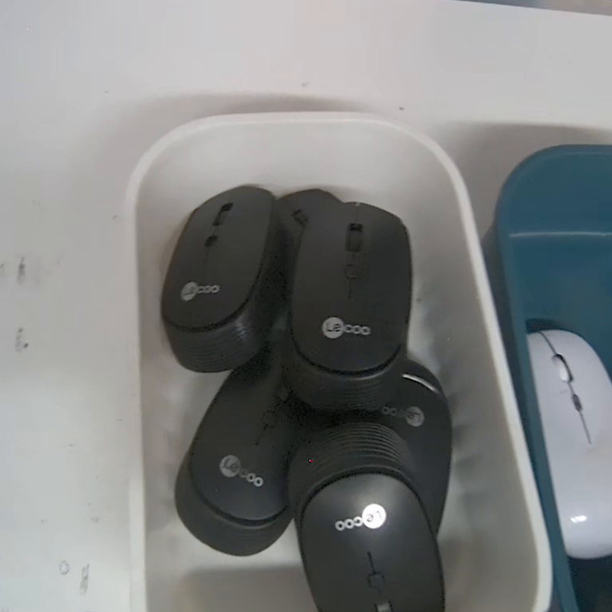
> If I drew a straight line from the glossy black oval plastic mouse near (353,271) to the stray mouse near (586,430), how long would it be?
143 millimeters
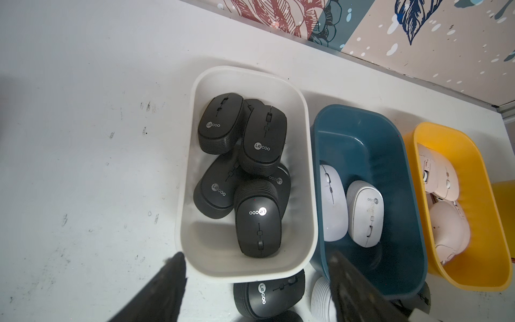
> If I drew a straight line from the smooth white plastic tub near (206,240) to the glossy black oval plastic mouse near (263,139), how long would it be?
148 millimeters
